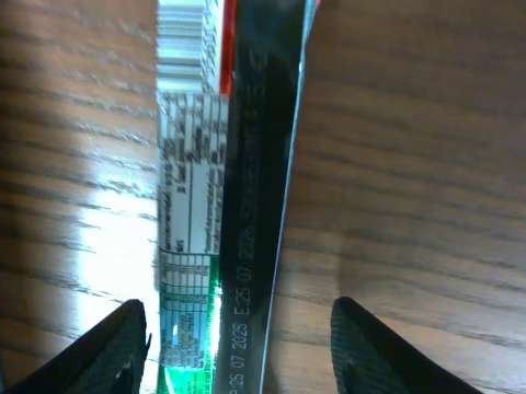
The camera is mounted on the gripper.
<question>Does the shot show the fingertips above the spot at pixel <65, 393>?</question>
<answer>Yes.</answer>
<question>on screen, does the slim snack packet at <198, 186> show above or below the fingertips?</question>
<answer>Above.</answer>
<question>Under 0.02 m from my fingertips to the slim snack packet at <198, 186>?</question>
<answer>No.</answer>
